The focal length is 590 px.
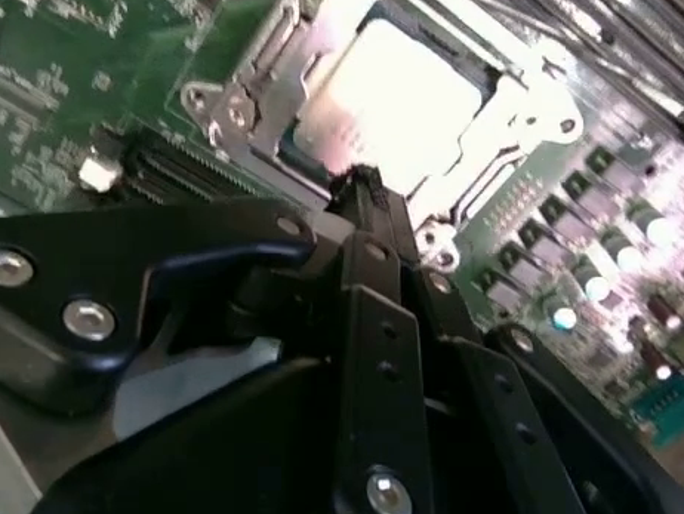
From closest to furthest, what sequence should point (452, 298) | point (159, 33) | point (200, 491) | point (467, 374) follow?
point (200, 491)
point (467, 374)
point (452, 298)
point (159, 33)

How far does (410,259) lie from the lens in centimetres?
13.0

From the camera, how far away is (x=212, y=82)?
0.17 meters

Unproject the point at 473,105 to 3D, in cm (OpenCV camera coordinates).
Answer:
(3.7, -4.3, 16.6)

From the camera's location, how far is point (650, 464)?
0.10 metres

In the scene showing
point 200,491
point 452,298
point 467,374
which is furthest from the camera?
point 452,298

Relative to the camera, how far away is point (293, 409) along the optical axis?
81 millimetres

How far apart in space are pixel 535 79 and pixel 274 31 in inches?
2.95

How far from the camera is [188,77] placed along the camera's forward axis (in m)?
0.17

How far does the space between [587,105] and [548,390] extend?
10.1cm

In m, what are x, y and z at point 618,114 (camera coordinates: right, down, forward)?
(0.082, -0.042, 0.176)

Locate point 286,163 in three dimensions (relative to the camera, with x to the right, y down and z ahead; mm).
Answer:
(-17, -28, 176)

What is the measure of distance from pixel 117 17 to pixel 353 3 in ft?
0.22

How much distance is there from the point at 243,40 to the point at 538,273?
0.388 feet

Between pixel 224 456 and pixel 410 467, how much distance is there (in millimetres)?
22

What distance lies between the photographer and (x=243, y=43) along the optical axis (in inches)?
6.46

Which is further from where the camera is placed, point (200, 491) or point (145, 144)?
point (145, 144)

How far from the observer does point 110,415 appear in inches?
2.96

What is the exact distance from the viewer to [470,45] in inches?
6.27

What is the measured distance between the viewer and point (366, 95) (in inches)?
6.44

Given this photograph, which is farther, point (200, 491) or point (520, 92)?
point (520, 92)

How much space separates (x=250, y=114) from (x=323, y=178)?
29 mm

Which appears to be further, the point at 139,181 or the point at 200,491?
the point at 139,181
